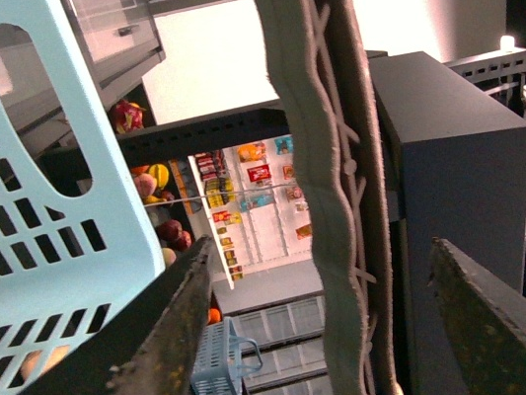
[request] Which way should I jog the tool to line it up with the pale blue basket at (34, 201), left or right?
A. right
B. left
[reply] B
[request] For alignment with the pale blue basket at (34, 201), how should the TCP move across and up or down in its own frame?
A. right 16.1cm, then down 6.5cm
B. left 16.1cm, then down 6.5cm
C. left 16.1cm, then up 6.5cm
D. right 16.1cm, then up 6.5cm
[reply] B
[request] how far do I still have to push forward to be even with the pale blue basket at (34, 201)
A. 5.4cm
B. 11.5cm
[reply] B
